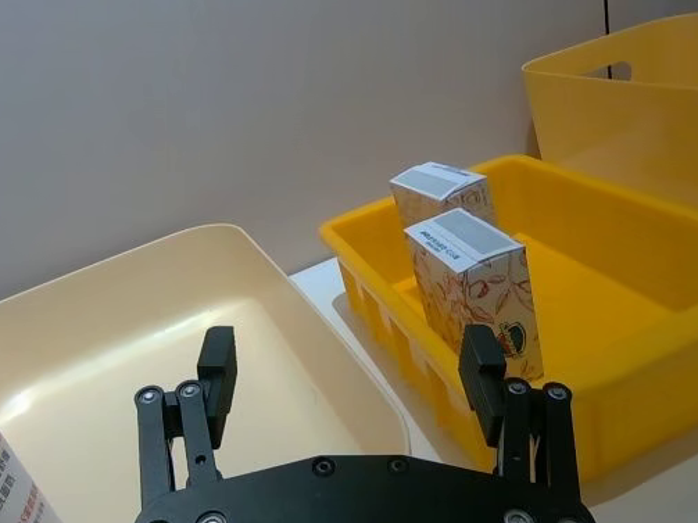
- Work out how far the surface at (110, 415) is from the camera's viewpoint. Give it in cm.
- The camera is 39 cm from the surface at (110, 415).
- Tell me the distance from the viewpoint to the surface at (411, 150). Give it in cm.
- 53 cm from the camera.
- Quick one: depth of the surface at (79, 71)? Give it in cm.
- Approximately 39 cm.
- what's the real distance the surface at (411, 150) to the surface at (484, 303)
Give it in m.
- 0.30 m
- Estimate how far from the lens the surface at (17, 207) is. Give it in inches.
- It's roughly 16 in from the lens.
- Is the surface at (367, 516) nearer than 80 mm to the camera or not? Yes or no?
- No.
